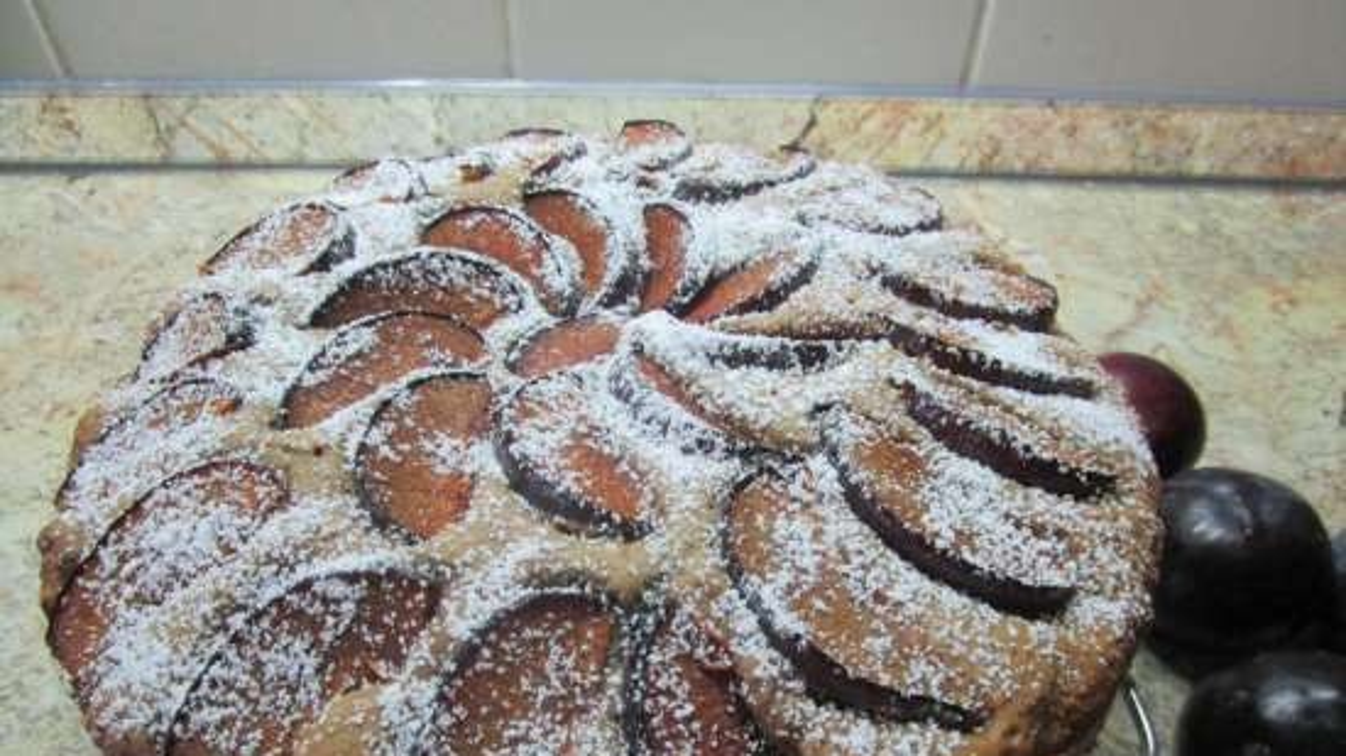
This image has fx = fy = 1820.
Operator: Let me know the length of the plum slice @ x=302, y=661. Measure in centimetres. A rough figure will do.
Robot: Maybe 6 centimeters.
Operator: So how far away from us is the plum slice @ x=302, y=661 in this picture in centimetres? A rough figure will do.
Robot: The camera is 35 centimeters from the plum slice @ x=302, y=661.
Operator: how far away is the plum cake @ x=608, y=473 from the camera in this shot
Measure in centimetres. A rough figure will do.
Robot: 37 centimeters, roughly.
Operator: Let me know the length of the plum cake @ x=608, y=473. Measure in centimetres. A rough figure will do.
Robot: It's about 22 centimeters long.
